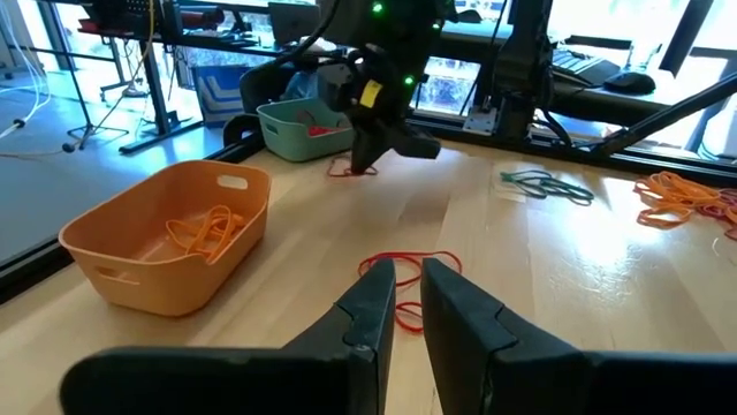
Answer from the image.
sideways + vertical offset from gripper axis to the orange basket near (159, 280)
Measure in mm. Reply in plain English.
In the gripper's frame, pointing the fingers straight at the orange basket near (159, 280) calls for a shift of 149 millimetres to the left and 69 millimetres down.
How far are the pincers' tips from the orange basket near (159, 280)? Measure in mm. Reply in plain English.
The orange basket near (159, 280) sits 200 millimetres from the gripper's fingertips.
